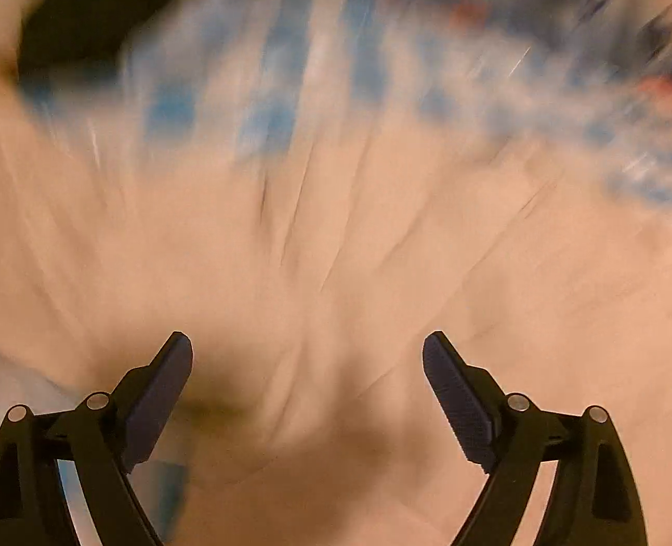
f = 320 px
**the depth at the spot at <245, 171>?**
It's roughly 26.5 centimetres from the lens.

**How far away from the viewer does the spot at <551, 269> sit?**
Around 25.1 centimetres.

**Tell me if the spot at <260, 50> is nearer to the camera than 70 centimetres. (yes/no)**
yes

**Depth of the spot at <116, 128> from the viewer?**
Close to 23.8 centimetres.

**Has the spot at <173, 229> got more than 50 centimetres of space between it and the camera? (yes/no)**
no

